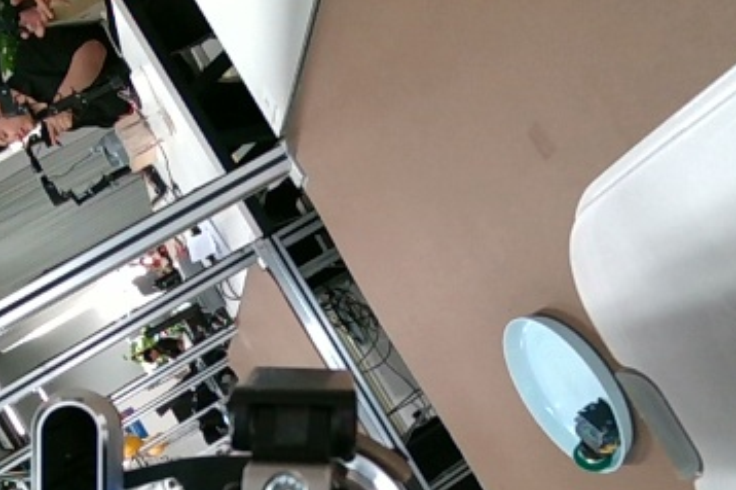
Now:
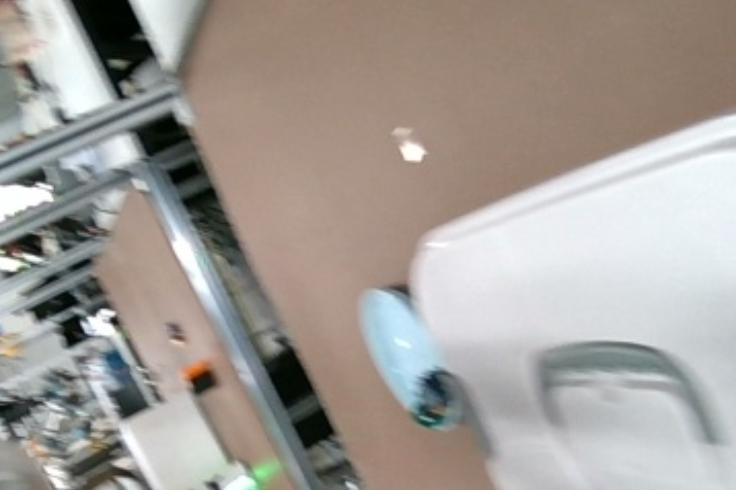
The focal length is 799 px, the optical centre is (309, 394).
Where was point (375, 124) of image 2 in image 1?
[500, 128]
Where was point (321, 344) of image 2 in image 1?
[461, 397]
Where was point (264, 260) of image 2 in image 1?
[390, 312]
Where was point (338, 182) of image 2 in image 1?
[463, 207]
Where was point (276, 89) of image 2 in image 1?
[388, 121]
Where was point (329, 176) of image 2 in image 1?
[453, 202]
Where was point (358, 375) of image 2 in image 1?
[506, 425]
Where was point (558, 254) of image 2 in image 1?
out of view
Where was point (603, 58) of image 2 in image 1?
out of view
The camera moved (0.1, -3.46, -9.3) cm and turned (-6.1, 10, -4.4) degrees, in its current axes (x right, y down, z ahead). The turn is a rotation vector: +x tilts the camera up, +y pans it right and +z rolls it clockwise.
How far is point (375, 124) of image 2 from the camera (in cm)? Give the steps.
In image 1: (500, 128)
Lens distortion: small
With the camera's turn undone = (500, 128) rotated by (6.1, -10, 4.4) degrees = (385, 49)
Parallax in y = 49 − 124 = -75 px
Pixels from centre = 49 − 394 = -345 px
Depth = (focal length × move down − pixels from centre × move ahead) ÷ parallax = (799 × (-3.46) − (-345) × (-9.3)) ÷ (-75) = (-2764.54 − 3208.5) ÷ (-75) = -5973.04 ÷ (-75) = 79.6 cm
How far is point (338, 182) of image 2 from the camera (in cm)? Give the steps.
In image 1: (463, 207)
Lens distortion: small
With the camera's turn undone = (463, 207) rotated by (6.1, -10, 4.4) degrees = (341, 127)
Parallax in y = 127 − 182 = -55 px
Pixels from centre = 127 − 394 = -267 px
Depth = (focal length × move down − pixels from centre × move ahead) ÷ parallax = (799 × (-3.46) − (-267) × (-9.3)) ÷ (-55) = (-2764.54 − 2483.1) ÷ (-55) = -5247.64 ÷ (-55) = 95.4 cm
